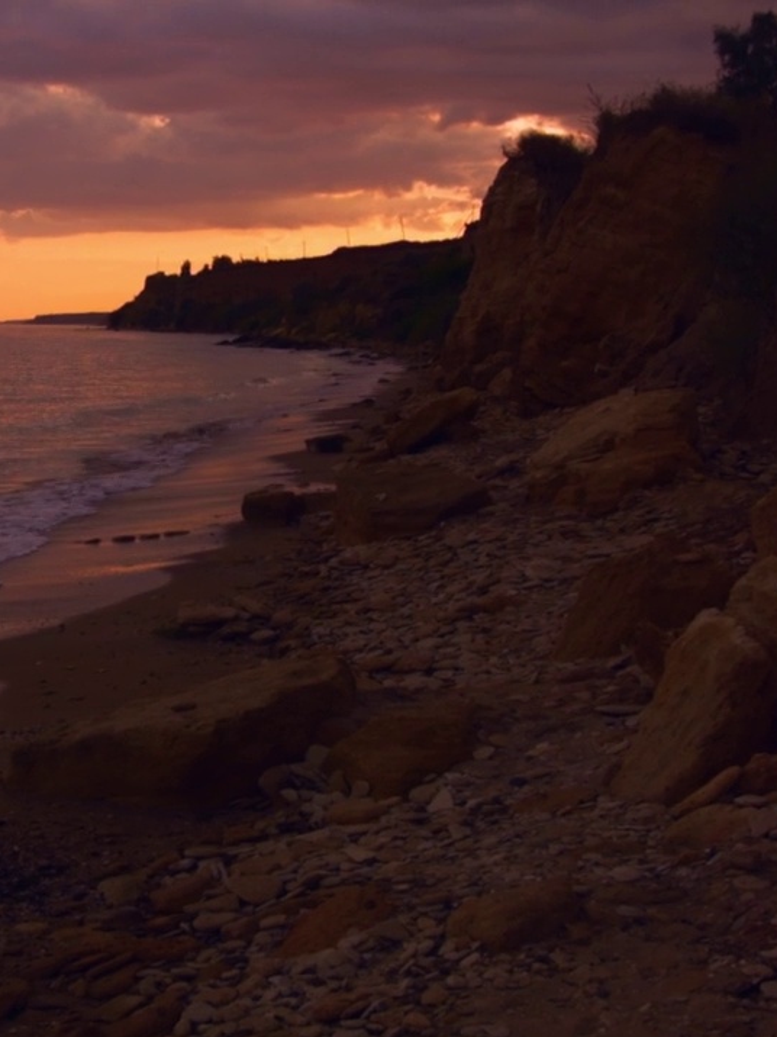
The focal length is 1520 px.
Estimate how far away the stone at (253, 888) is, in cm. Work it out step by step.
Endpoints: (224, 887), (282, 885)
Real span: about 25.4 cm
Apparent span = sqrt((282 - 224)^2 + (887 - 885)^2) = 58 px
Depth = focal length * real span / apparent span = 1520 * 25.4 / 58 = 665.7 cm
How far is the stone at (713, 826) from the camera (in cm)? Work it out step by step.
Endpoints: (662, 833), (751, 818)
Real span: about 34.0 cm
Apparent span = sqrt((751 - 662)^2 + (833 - 818)^2) = 90 px
Depth = focal length * real span / apparent span = 1520 * 34.0 / 90 = 574.2 cm
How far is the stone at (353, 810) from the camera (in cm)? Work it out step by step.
Endpoints: (326, 814), (389, 808)
Real span: about 30.4 cm
Apparent span = sqrt((389 - 326)^2 + (814 - 808)^2) = 63 px
Depth = focal length * real span / apparent span = 1520 * 30.4 / 63 = 733.5 cm
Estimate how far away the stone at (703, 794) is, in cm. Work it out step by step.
Endpoints: (676, 818), (743, 768)
Real span: about 33.0 cm
Apparent span = sqrt((743 - 676)^2 + (818 - 768)^2) = 84 px
Depth = focal length * real span / apparent span = 1520 * 33.0 / 84 = 597.1 cm
